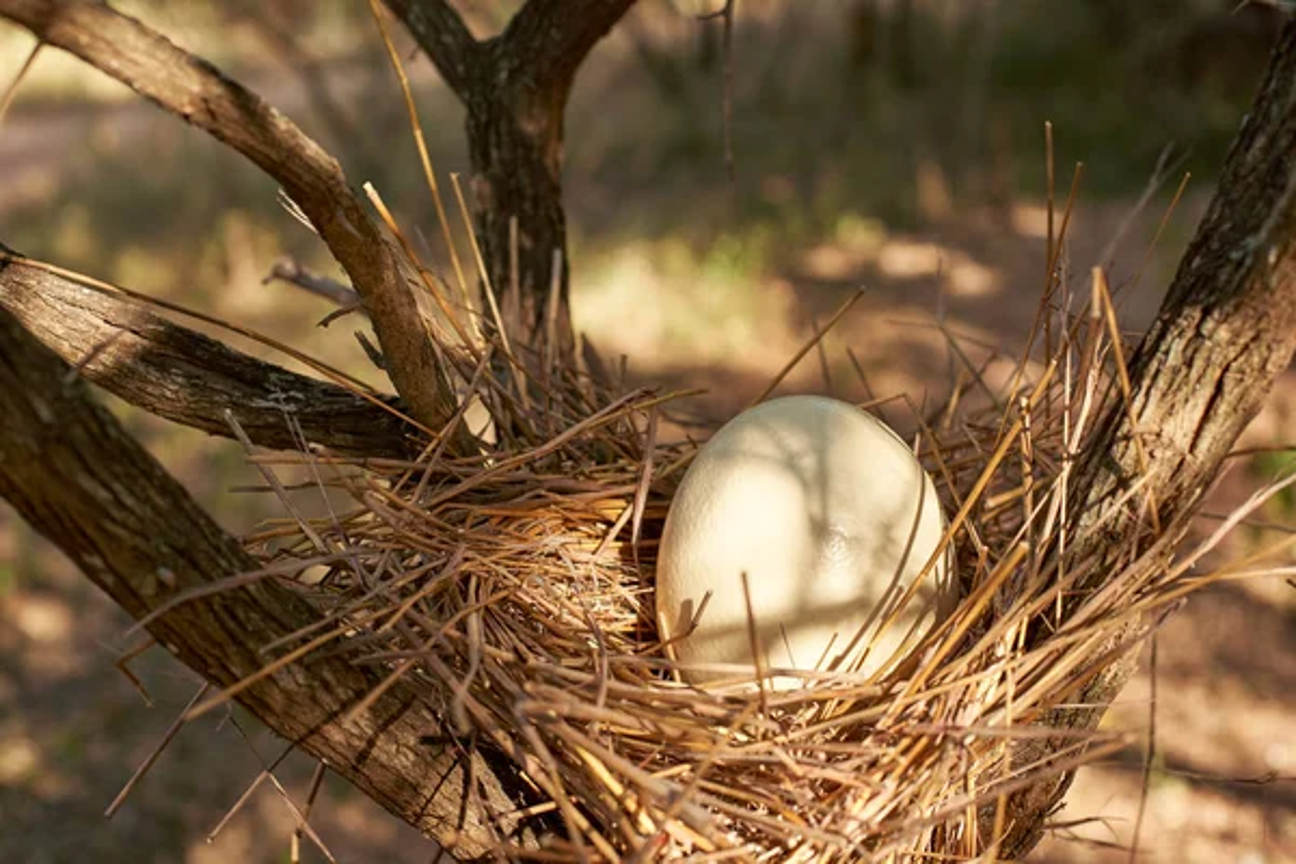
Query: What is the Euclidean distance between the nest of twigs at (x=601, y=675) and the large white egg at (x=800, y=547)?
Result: About 120mm.
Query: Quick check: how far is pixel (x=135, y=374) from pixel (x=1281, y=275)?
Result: About 465mm.
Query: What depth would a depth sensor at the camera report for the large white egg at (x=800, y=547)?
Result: About 791mm.
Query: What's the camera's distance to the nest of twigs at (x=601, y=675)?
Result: About 717mm.
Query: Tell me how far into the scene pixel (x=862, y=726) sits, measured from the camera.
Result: About 739mm.
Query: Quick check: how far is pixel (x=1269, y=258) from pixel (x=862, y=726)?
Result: About 240mm.
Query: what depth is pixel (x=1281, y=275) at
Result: About 694mm.
